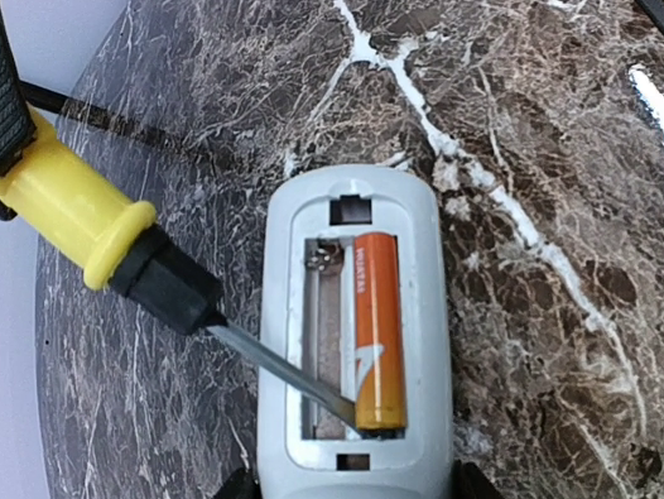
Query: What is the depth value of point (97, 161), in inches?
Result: Its depth is about 16.5 in.
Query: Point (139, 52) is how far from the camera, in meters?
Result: 0.404 m, roughly.
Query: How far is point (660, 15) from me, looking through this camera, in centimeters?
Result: Roughly 10.5 cm.
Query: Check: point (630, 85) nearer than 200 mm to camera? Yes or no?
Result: Yes
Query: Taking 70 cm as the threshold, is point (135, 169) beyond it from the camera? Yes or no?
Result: No
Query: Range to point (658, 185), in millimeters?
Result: 104 mm from the camera.
